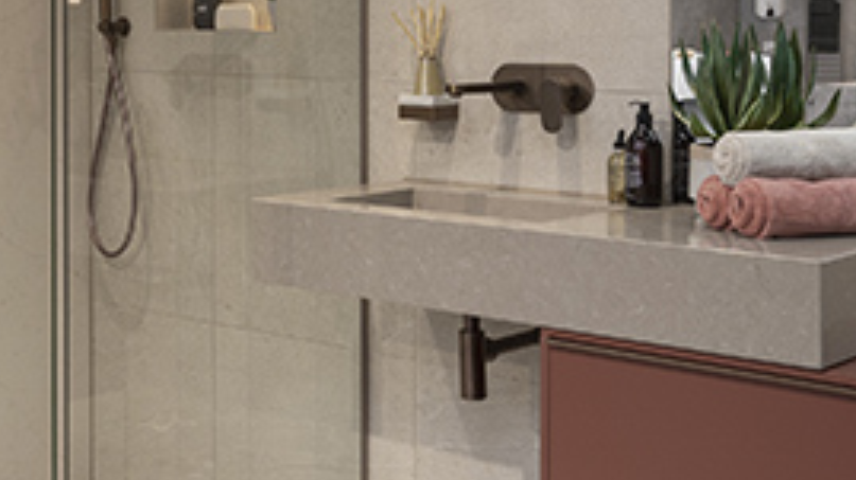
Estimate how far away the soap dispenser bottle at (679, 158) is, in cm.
320.1
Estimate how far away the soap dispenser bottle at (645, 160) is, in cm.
314.6
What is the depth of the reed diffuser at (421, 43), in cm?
360.5
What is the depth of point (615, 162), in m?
3.21
